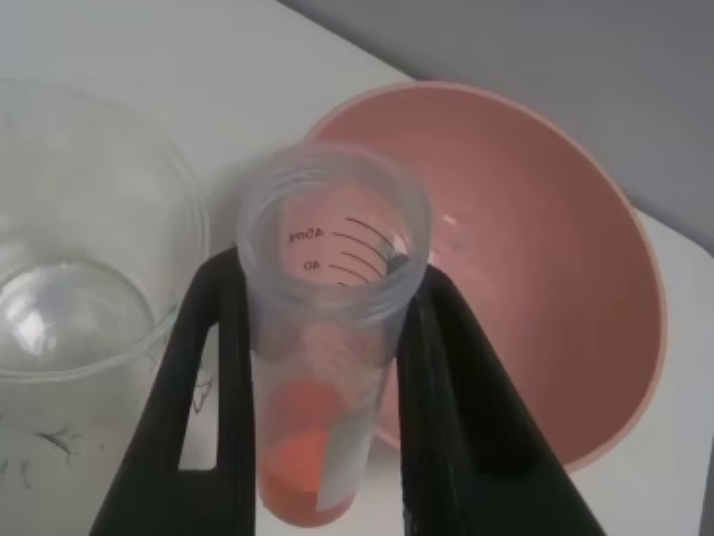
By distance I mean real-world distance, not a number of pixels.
distance the spot at pixel (695, 509) to the spot at pixel (374, 175) - 27.8 cm.
the spot at pixel (639, 180)-the spot at pixel (612, 215) closer to camera - The spot at pixel (612, 215).
farther target (the spot at pixel (459, 115), the spot at pixel (695, 509)) - The spot at pixel (695, 509).
